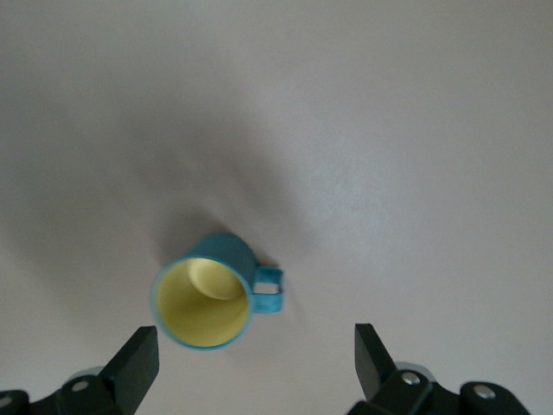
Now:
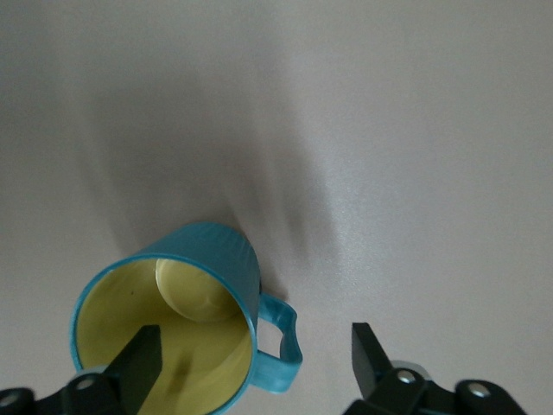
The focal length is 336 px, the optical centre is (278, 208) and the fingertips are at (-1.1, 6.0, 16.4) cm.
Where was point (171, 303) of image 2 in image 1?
[204, 289]
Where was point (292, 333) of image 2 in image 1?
[279, 282]
